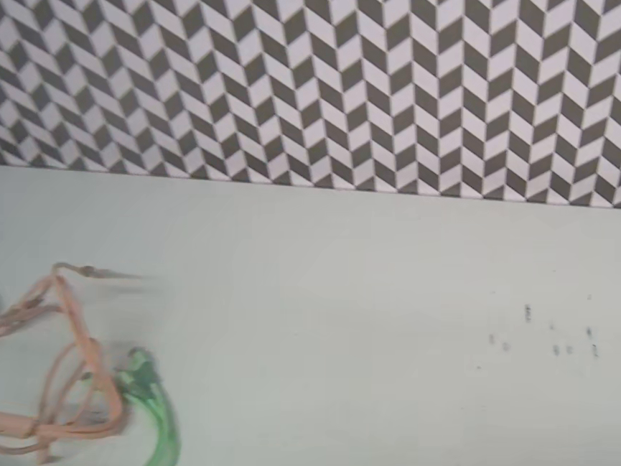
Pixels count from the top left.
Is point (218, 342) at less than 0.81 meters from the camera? yes
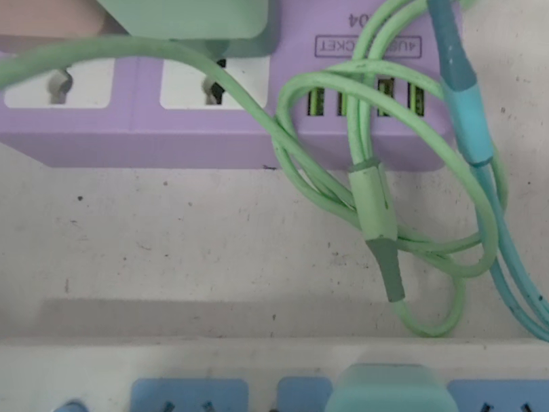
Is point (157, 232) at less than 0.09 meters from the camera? no
